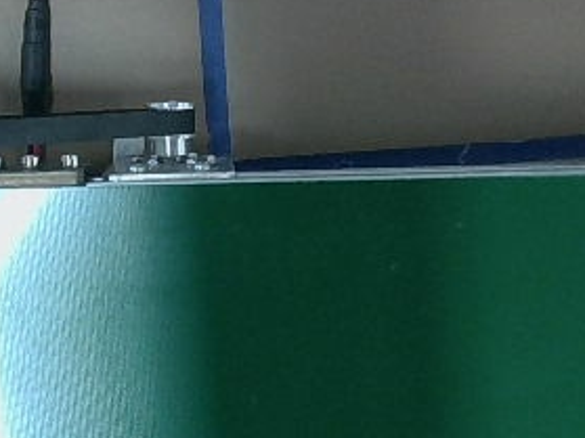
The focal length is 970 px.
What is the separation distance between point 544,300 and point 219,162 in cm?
13.5

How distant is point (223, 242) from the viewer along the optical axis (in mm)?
366

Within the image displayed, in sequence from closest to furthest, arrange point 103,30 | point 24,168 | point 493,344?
point 24,168 → point 493,344 → point 103,30

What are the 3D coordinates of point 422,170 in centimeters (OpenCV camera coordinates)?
(4.8, -1.8, 37.2)

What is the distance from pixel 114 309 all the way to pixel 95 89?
107 millimetres

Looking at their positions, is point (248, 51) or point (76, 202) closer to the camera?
point (76, 202)

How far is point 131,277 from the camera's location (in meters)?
0.365

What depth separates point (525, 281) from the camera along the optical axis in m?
0.380

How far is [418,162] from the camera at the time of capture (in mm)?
440

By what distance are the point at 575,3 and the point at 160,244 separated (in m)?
0.208

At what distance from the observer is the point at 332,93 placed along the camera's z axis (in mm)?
431

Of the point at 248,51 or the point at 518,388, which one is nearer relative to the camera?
the point at 518,388

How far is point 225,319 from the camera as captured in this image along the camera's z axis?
37.1 centimetres

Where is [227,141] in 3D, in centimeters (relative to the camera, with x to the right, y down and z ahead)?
(-2.9, -3.4, 42.9)

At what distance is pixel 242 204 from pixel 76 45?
11.4 cm

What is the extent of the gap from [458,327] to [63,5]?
0.692ft

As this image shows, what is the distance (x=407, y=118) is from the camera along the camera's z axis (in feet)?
1.430

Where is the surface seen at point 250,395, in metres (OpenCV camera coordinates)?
(-0.016, 0.069, 0.377)

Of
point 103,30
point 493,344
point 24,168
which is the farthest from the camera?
point 103,30

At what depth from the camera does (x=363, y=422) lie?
383 mm

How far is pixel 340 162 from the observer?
1.432ft

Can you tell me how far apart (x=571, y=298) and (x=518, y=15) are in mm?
127

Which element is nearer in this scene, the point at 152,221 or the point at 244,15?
the point at 152,221
